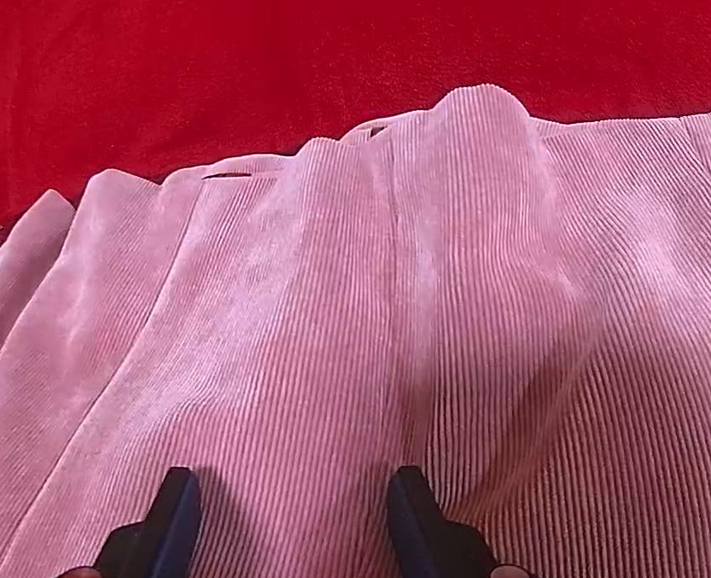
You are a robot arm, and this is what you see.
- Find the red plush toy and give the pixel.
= Not visible.
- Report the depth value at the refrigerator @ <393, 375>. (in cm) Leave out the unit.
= Not in this picture.
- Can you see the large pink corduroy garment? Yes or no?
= Yes.
